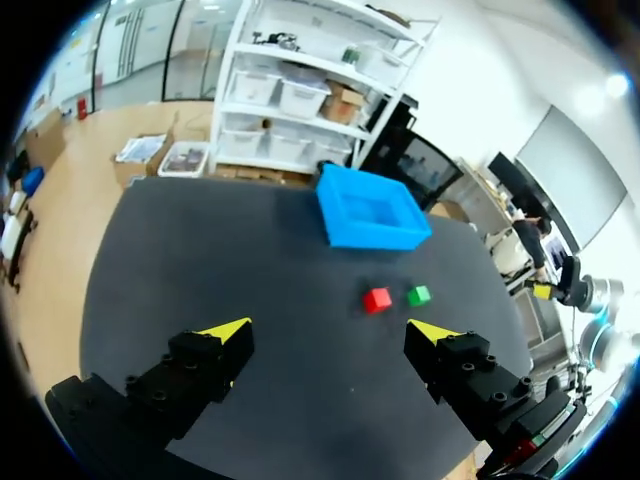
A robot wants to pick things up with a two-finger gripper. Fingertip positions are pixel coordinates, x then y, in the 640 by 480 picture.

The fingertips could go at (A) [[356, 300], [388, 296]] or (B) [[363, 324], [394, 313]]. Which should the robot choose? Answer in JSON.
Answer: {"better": "A", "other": "slips"}

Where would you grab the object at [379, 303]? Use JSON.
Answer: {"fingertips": [[357, 287], [389, 317]]}

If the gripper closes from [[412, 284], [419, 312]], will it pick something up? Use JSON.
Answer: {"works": true}

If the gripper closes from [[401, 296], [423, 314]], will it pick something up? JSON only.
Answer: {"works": false, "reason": "slips"}

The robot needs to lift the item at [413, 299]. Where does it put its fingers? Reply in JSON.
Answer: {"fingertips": [[405, 288], [425, 306]]}

